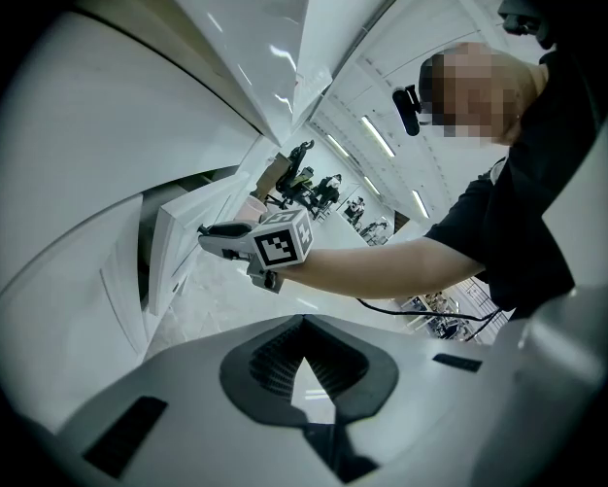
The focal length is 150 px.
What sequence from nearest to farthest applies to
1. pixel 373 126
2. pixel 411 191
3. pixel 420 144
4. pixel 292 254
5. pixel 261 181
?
pixel 292 254
pixel 261 181
pixel 420 144
pixel 373 126
pixel 411 191

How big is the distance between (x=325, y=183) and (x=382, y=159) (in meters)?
2.422

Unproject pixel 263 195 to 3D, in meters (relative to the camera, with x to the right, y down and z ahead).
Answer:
(-0.525, -0.624, 1.836)

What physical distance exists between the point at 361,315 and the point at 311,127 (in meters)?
6.186

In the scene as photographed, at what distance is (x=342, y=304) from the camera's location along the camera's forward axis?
1636mm

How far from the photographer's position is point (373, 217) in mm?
5805

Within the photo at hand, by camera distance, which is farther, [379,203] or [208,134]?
[379,203]

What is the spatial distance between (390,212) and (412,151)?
3521 mm

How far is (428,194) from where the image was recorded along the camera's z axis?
3.526m

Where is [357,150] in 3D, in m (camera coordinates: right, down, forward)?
(2.081, -3.607, 4.957)

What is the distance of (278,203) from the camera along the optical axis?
234.6 cm

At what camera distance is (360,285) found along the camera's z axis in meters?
0.232

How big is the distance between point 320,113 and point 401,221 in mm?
5212

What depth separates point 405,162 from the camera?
3.314m

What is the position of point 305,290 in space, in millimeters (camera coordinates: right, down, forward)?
(14, 445, 1363)

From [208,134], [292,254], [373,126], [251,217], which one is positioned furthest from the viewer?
[373,126]

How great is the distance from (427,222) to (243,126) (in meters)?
6.594

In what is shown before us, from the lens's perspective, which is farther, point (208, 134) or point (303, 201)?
point (303, 201)

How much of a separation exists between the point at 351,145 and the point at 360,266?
246.93 inches

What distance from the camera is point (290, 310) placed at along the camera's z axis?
103.2cm

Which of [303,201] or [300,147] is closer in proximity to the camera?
[300,147]

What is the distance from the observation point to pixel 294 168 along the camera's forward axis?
1.995 m

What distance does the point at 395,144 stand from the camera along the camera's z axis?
9.770 feet
